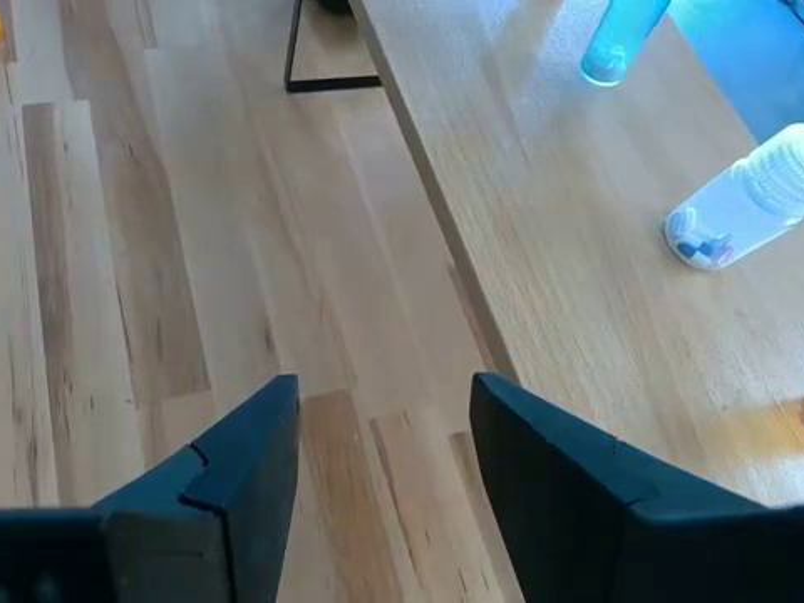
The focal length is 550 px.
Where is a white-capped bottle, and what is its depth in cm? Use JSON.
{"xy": [798, 173], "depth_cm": 19.7}
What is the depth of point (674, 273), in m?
0.240
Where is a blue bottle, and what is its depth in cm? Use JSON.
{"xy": [608, 51], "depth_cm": 26.7}
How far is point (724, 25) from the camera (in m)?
2.155
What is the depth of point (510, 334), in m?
0.211
